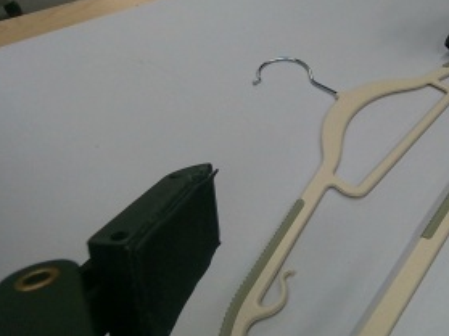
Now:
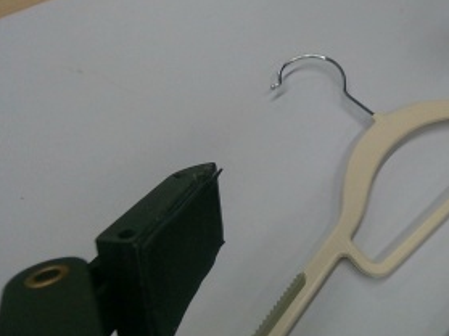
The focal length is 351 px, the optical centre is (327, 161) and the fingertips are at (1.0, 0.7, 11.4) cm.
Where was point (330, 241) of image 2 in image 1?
[318, 177]
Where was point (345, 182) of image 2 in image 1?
[322, 138]
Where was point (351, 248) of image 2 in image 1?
[335, 179]
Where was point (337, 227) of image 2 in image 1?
[322, 167]
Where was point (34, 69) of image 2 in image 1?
[103, 59]
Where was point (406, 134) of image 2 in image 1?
[363, 104]
